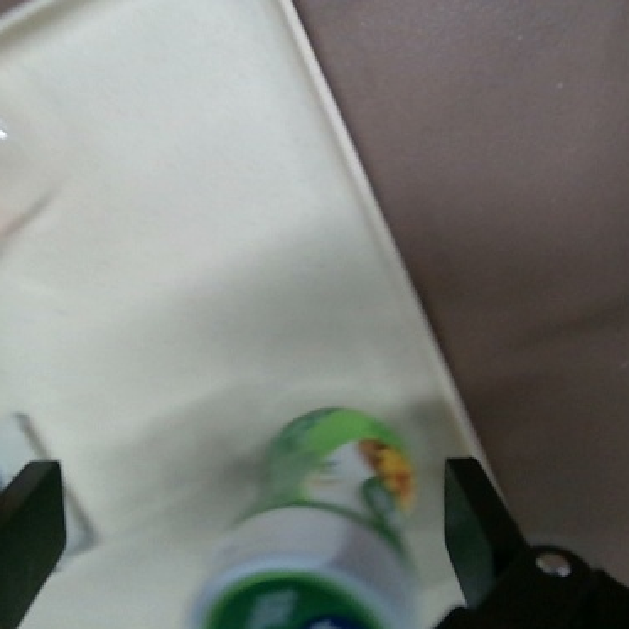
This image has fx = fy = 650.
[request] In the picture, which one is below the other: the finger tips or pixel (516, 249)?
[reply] In the picture, the finger tips are below pixel (516, 249).
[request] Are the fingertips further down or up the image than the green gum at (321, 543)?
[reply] The fingertips are further up in the image.
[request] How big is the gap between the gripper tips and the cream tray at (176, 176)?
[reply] Measured at the fingertips, my distance to the cream tray at (176, 176) is 0.103 m.
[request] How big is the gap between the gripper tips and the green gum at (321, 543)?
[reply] Measured at the fingertips, my distance to the green gum at (321, 543) is 0.022 m.
